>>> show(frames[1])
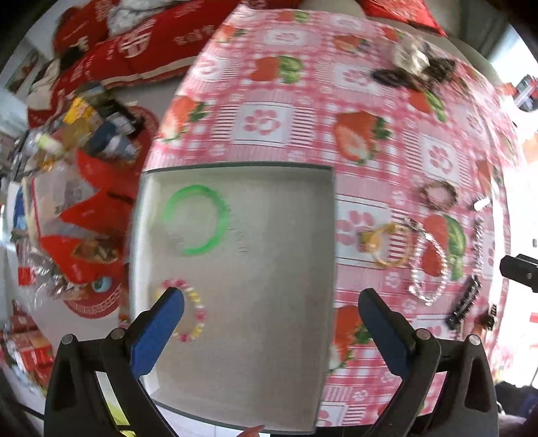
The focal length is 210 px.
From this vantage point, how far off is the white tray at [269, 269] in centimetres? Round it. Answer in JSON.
{"estimate_cm": 21}
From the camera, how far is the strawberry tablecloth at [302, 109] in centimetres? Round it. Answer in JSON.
{"estimate_cm": 25}
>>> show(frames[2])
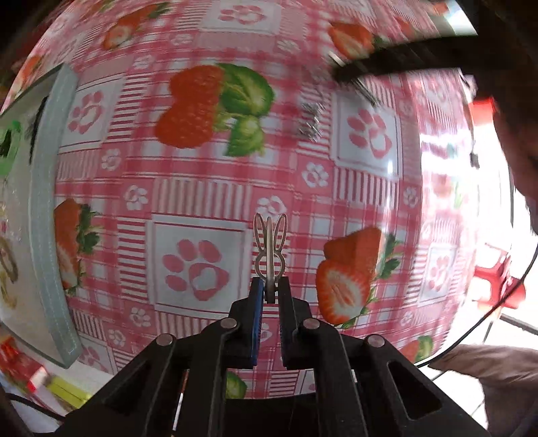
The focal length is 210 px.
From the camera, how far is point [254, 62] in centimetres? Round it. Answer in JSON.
{"estimate_cm": 13}
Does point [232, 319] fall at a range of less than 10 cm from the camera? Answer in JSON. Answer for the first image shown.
{"estimate": false}
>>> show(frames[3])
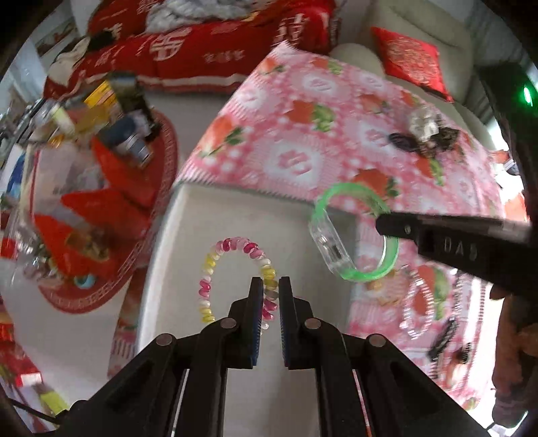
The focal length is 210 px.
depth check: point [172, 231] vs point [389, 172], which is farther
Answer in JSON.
{"estimate": "point [389, 172]"}
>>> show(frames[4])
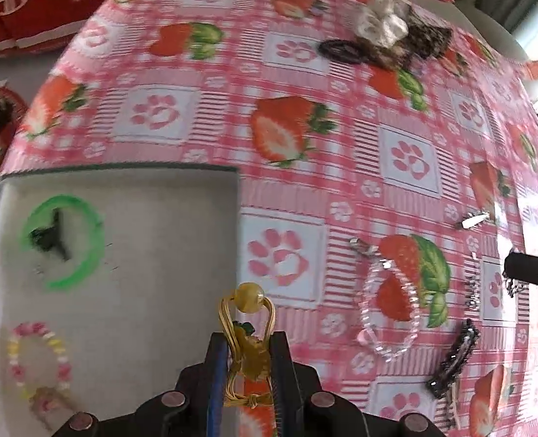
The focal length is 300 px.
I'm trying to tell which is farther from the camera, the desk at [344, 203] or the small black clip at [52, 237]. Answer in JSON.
{"estimate": "desk"}
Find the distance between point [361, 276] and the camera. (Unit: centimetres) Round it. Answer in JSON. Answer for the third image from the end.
{"estimate_cm": 16}
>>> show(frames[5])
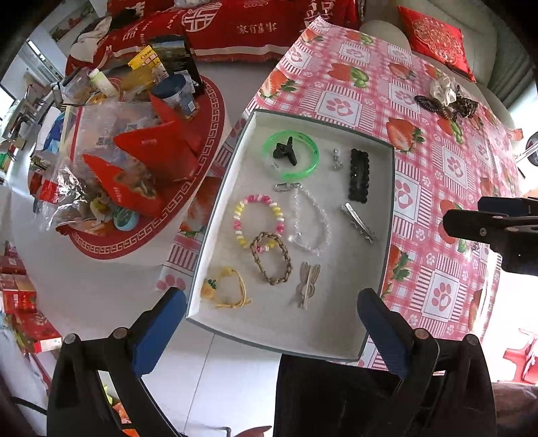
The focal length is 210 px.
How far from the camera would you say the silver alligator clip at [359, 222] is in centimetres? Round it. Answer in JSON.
{"estimate_cm": 25}
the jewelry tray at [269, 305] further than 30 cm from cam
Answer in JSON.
{"estimate": false}
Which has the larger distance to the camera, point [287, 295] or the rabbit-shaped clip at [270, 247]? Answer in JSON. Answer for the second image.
{"estimate": "rabbit-shaped clip at [270, 247]"}
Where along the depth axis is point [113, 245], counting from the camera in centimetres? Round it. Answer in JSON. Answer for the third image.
{"estimate_cm": 41}
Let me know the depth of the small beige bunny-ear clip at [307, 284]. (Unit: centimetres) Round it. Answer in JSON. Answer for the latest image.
{"estimate_cm": 24}
